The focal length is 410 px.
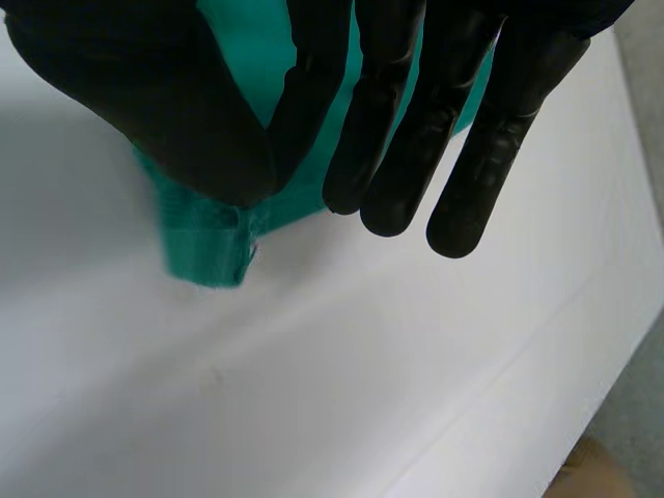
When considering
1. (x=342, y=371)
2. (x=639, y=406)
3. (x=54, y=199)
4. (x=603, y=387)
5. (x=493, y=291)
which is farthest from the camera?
(x=639, y=406)

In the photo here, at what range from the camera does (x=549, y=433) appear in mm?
351

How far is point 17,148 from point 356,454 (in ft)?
0.694

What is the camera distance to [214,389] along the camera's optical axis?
7.11 inches

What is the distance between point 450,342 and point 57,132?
252mm

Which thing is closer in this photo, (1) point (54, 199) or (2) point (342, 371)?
(1) point (54, 199)

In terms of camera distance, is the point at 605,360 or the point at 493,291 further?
the point at 605,360

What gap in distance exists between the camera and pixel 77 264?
0.155 metres

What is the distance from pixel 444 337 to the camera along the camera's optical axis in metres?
0.277

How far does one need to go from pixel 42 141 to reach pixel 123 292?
0.211 feet

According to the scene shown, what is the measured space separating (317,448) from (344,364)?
4.4 cm

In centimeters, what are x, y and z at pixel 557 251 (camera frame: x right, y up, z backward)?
(22.0, -0.6, -38.9)

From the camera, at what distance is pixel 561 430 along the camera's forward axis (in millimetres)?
366

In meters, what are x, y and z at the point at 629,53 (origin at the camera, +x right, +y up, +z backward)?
(0.404, 0.258, -0.544)

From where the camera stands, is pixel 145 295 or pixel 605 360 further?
pixel 605 360

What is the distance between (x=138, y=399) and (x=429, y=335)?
17.7cm

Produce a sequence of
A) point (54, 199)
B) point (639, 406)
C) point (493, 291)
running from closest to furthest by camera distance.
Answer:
point (54, 199) → point (493, 291) → point (639, 406)

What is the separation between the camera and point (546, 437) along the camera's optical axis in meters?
0.346

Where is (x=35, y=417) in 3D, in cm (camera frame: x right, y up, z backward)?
(-10.3, -6.1, -14.3)

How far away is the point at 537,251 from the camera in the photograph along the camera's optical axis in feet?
1.203

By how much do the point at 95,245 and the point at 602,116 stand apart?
56.6 centimetres

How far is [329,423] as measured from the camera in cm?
21.4

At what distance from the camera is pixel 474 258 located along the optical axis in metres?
0.307
